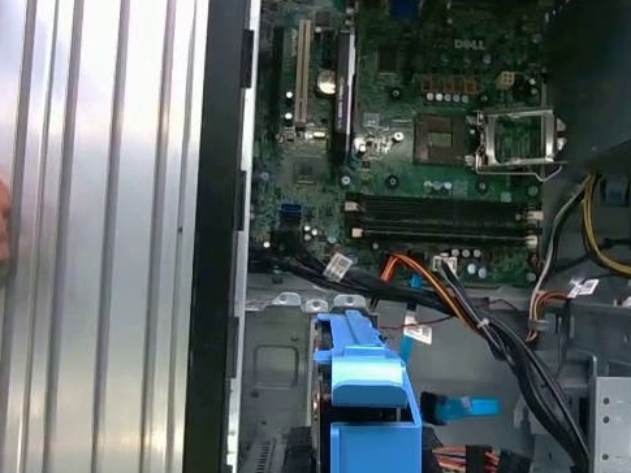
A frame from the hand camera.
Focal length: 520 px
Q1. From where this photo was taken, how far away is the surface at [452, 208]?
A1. Approx. 0.417 m

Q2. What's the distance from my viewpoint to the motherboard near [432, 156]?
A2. Approx. 0.425 m

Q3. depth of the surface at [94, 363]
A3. Approx. 0.428 m

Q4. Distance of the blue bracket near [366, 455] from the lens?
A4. Approx. 0.107 m

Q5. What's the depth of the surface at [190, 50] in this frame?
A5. Approx. 0.452 m

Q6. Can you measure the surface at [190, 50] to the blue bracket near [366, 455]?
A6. Approx. 0.420 m

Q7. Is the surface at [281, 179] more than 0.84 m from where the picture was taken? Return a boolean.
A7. False

